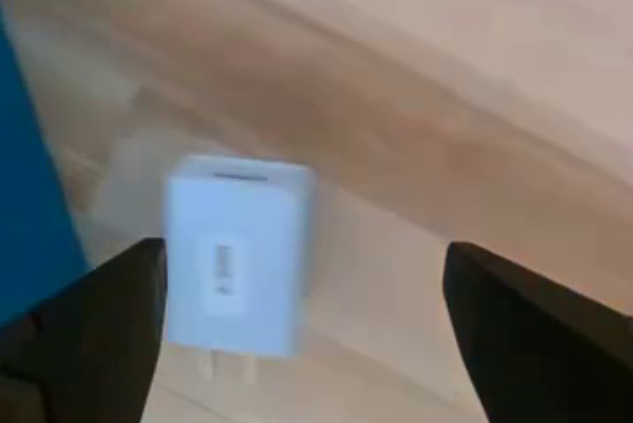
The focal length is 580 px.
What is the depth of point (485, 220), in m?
0.15
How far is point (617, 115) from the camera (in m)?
0.14
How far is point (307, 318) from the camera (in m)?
0.17
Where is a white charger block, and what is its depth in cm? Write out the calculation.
Location: (239, 200)
Edge pixels: (225, 350), (243, 159)
Size in pixels = √((243 − 225)² + (350 − 159)²) = 192 px
Physical size ≈ 4.8 cm
Distance from the camera = focal length × physical size / size in pixels = 580 × 4.8 / 192 = 14.5 cm
